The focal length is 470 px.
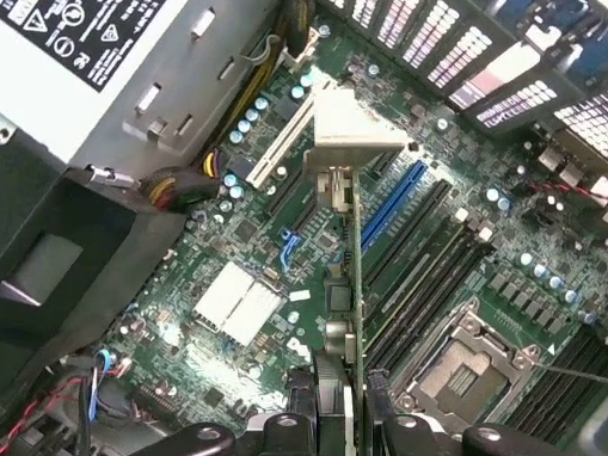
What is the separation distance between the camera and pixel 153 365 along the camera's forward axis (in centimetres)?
31.4

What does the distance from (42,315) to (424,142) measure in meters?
0.244

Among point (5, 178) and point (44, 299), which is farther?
point (44, 299)

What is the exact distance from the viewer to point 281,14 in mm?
264

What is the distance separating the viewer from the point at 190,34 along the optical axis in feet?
0.627

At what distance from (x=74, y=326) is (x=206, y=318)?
0.097 metres

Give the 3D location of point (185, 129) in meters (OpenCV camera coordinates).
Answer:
(-0.065, -0.054, 0.260)

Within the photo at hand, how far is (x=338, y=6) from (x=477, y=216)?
16.3 cm

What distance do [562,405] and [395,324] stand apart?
131 mm

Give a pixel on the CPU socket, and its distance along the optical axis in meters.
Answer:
[473,368], 0.315 meters

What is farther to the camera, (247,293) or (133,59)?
(247,293)

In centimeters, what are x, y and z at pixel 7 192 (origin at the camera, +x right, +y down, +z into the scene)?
(-10.7, -1.3, 17.0)

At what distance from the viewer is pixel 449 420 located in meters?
0.315

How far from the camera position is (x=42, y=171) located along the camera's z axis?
170mm

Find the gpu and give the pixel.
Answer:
(350, 313)

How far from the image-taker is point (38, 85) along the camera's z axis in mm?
170

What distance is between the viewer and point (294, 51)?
26.4 cm

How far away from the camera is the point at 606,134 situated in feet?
0.857

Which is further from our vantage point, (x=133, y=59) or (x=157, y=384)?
(x=157, y=384)
